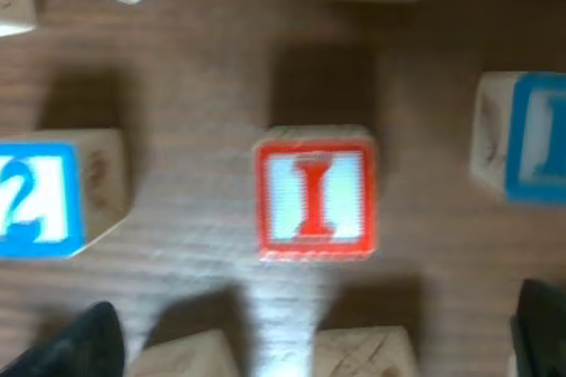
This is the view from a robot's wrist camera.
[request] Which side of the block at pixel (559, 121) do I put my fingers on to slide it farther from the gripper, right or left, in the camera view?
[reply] left
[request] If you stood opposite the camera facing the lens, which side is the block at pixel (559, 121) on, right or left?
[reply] left
